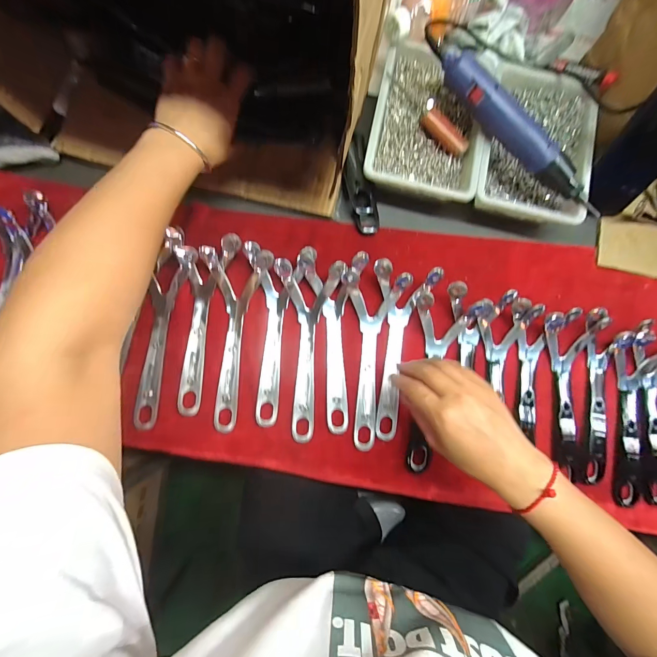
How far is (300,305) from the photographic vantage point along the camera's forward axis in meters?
0.418

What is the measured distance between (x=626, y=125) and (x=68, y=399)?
0.611 metres

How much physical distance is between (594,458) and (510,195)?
14.36 inches

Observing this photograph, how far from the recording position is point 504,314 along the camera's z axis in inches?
16.85

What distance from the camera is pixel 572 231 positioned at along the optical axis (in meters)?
0.460

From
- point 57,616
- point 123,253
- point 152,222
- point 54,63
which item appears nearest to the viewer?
point 57,616

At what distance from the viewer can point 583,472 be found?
1.344 ft

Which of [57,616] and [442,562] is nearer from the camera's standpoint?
[57,616]

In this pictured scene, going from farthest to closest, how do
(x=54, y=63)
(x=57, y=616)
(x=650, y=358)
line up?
(x=650, y=358) → (x=54, y=63) → (x=57, y=616)

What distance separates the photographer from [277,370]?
40.8cm

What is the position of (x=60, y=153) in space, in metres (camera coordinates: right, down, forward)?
(-0.346, -0.225, 0.415)

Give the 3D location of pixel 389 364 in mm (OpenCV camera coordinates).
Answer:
(79, 48, 419)

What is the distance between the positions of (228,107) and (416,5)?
0.278 m

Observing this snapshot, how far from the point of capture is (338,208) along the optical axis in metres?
0.439

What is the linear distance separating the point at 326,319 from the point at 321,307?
1.8cm

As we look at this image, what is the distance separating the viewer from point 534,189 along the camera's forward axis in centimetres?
44.9

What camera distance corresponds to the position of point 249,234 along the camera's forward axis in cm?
42.2

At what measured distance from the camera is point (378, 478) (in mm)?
398

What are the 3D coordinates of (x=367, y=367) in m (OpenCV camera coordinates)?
(0.051, 0.051, 0.417)

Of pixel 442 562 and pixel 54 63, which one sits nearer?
pixel 54 63

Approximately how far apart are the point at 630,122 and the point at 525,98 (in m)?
0.138

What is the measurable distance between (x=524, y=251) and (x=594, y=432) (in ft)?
0.836
